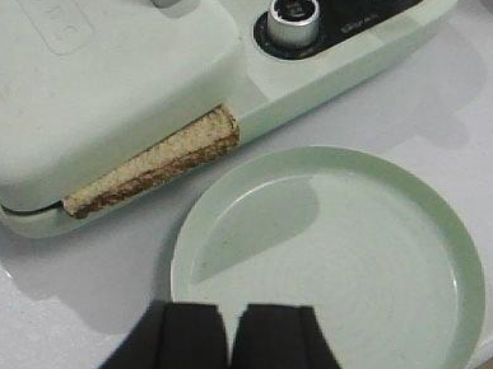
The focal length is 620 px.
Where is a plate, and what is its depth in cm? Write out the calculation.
Position in the image: (330, 230)
Edges: (208, 190), (475, 346)
Apparent size = √((475 − 208)² + (346 − 190)²) = 309 px
True size ≈ 18.1 cm
Depth = focal length × true size / apparent size = 620 × 18.1 / 309 = 36.3 cm
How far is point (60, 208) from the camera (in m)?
0.347
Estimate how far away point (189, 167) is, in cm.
36.0
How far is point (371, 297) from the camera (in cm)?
37.8
